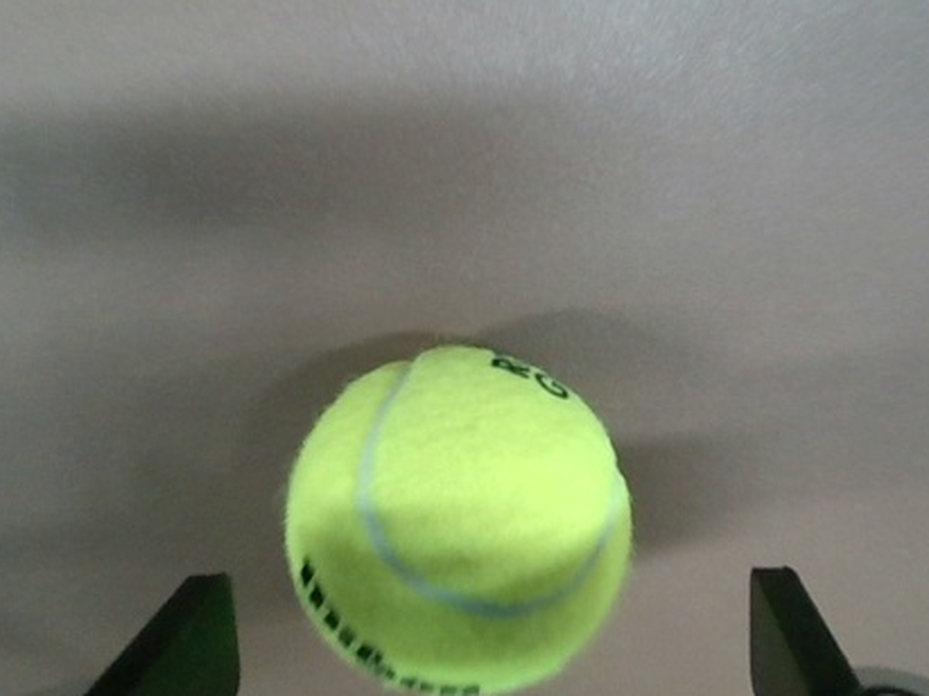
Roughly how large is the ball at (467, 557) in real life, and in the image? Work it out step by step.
Real size ≈ 6.2 cm
Opposite edges: (399, 362), (514, 690)
Size in pixels = √((514 - 399)² + (690 - 362)²) = 348 px
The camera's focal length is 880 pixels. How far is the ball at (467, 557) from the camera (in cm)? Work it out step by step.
Depth = focal length × real size / size in pixels = 880 × 6.2 / 348 = 15.7 cm
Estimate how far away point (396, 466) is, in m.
0.148
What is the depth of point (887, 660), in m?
0.227
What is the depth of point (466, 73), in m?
0.187
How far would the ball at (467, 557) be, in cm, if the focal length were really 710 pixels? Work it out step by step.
Depth = focal length × real size / size in pixels = 710 × 6.2 / 348 = 12.6 cm
